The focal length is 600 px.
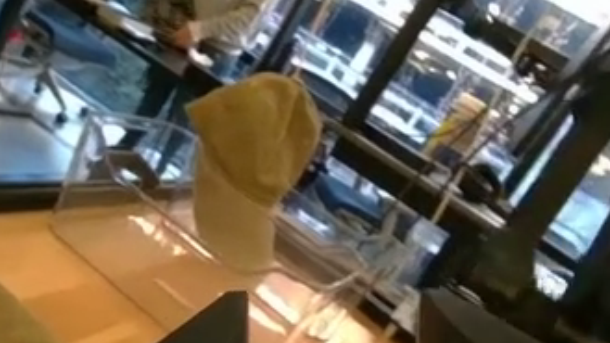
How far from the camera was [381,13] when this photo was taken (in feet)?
11.234

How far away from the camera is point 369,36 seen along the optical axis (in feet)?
11.315

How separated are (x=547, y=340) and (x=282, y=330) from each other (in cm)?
19.4

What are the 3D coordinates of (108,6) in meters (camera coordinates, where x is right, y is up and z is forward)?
(-0.772, 0.643, 2.348)

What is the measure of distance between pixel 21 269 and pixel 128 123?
0.646 feet

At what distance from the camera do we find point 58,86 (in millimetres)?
3641

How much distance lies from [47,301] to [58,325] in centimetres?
2.5

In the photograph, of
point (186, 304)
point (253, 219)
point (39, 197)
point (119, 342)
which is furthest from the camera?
point (253, 219)

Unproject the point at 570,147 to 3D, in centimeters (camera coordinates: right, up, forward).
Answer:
(30.6, 2.7, 72.0)

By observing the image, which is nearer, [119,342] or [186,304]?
[119,342]

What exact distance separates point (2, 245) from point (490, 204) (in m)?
1.008

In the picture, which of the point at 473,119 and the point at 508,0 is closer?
the point at 473,119

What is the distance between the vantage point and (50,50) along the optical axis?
3500mm

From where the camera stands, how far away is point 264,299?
0.450 m

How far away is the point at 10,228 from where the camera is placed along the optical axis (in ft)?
1.544

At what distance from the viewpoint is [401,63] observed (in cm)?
131.6

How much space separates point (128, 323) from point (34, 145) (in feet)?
9.571

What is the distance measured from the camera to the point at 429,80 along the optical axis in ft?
10.419

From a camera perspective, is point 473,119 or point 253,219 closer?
point 253,219

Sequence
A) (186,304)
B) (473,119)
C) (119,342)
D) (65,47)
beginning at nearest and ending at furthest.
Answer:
(119,342), (186,304), (473,119), (65,47)

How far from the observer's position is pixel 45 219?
0.517 m

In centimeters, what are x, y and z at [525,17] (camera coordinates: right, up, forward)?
(111.1, 77.4, 317.7)

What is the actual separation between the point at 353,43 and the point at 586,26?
117.8cm
